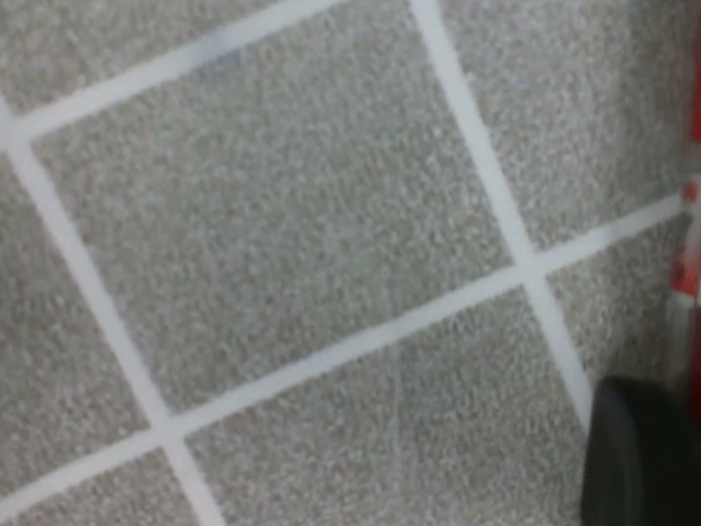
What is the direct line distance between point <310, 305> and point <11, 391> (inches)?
1.4
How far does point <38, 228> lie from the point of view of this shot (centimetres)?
11.0
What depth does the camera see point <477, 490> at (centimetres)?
12.2
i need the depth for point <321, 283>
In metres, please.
0.114
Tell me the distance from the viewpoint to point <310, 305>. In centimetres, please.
11.5
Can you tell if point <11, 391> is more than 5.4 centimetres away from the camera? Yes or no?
Yes.
